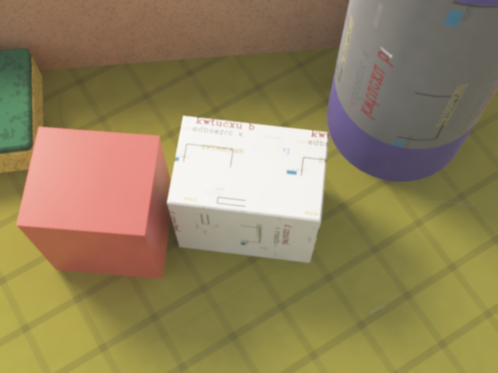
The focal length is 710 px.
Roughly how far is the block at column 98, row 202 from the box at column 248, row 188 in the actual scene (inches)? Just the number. 2.5
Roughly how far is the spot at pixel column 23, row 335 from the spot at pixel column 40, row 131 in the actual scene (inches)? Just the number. 4.1
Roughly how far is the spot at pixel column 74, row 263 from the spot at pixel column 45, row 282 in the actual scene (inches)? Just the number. 0.9
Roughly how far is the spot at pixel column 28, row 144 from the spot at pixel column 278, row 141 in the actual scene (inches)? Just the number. 5.1
